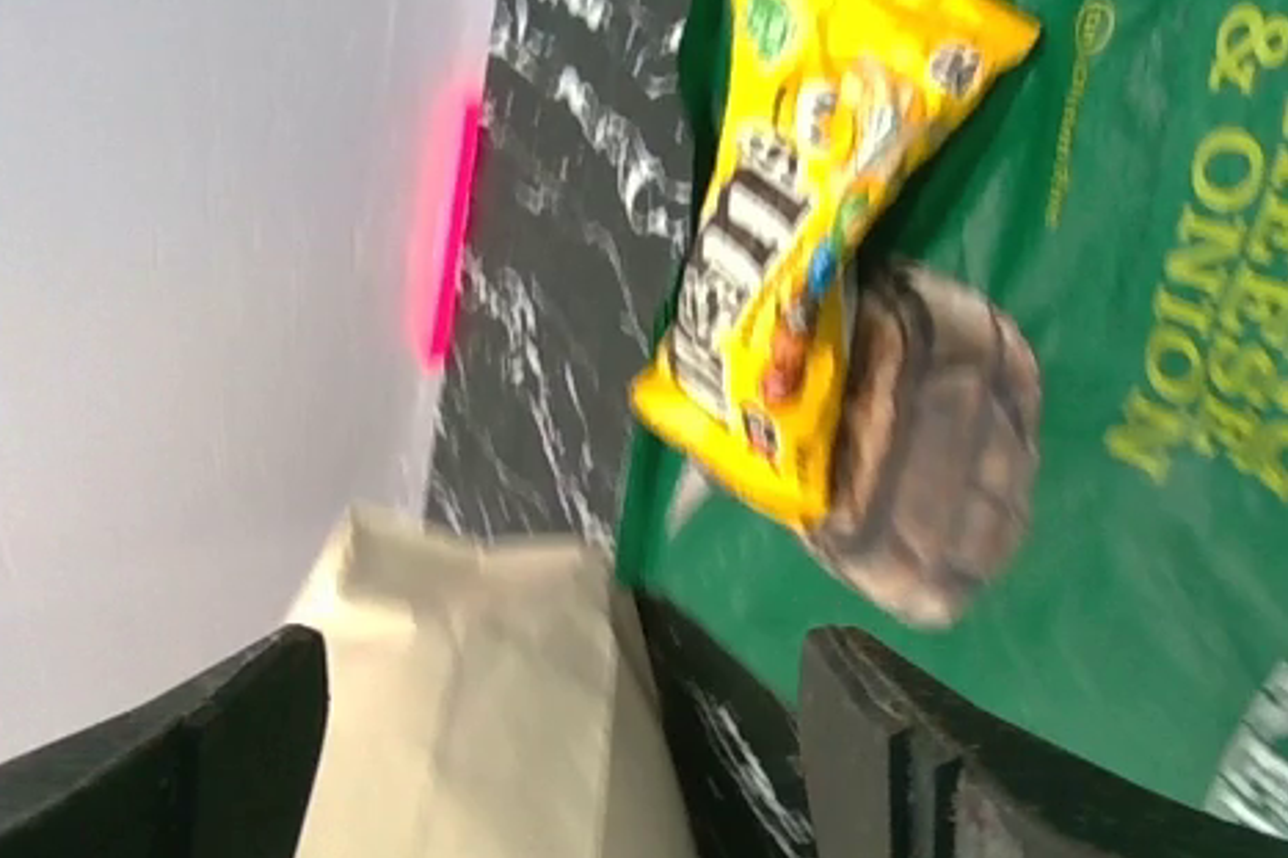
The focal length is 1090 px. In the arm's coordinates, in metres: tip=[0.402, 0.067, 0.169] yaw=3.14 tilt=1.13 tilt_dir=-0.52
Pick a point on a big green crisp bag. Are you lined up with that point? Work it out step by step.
Big green crisp bag: pixel (1176, 511)
Where the gripper would land if lowered vertically: (1073, 507)
Offset right in the picture ~ 0.019 m
Offset up in the picture ~ 0.006 m
Picture right, in the arm's axes = (cos(yaw), sin(yaw)) = (cos(3.14), sin(3.14)) = (-1.000, 0.002)
Picture up, in the arm's axes = (-sin(yaw), cos(yaw)) = (-0.002, -1.000)
Move = offset right * picture right + offset up * picture up = 0.019 * (-1.000, 0.002) + 0.006 * (-0.002, -1.000) = (-0.019, -0.006) m
Goal = tip + move = (0.402, 0.067) + (-0.019, -0.006) = (0.383, 0.061) m
Distance to move = sqrt((-0.019)**2 + (-0.006)**2) = 0.01992 m
Lined up (within 0.02 m)? 0.01992 < 0.02, so yes
